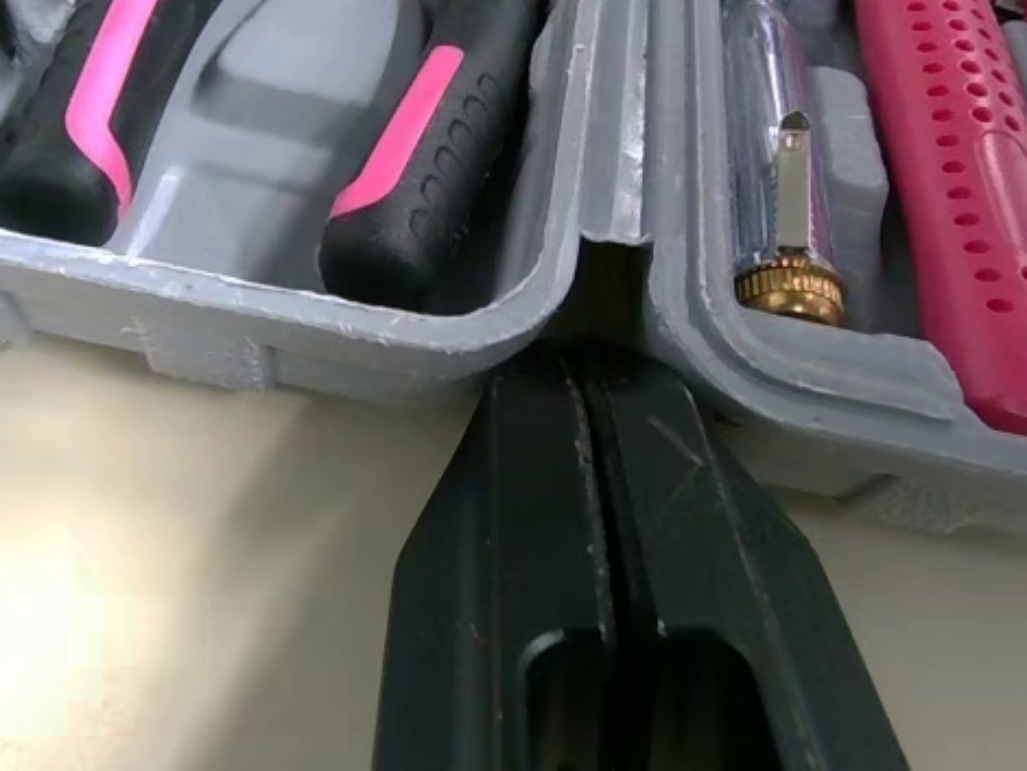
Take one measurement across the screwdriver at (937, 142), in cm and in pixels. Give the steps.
True size ≈ 2.1 cm
Edge pixels: (887, 162), (1026, 109)
Apparent size = sqrt((1026 - 887)^2 + (162 - 109)^2) = 149 px
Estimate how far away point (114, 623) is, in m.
0.080
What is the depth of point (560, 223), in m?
0.088
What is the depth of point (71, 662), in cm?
7.7
